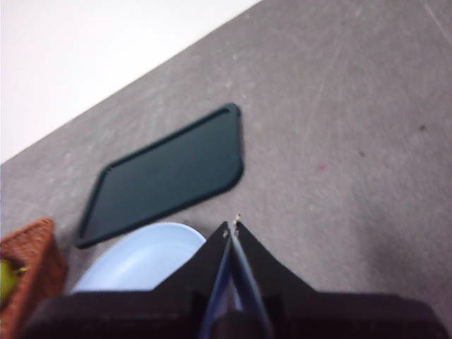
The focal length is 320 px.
Q1. Would the right arm have the shorter reach to the basket at [43, 253], if arms stood at the photo's left and right edges?
A1. no

Q2. If a pan meant to centre the basket at [43, 253] went the right way but far too far, which edge of the view would the basket at [43, 253] drift toward, right or left?
A2. right

Q3. Suppose the plate at [143, 258] and a cup placed at the exact middle of the image trade positions. Which way does the plate at [143, 258] travel, left or right?
A3. right

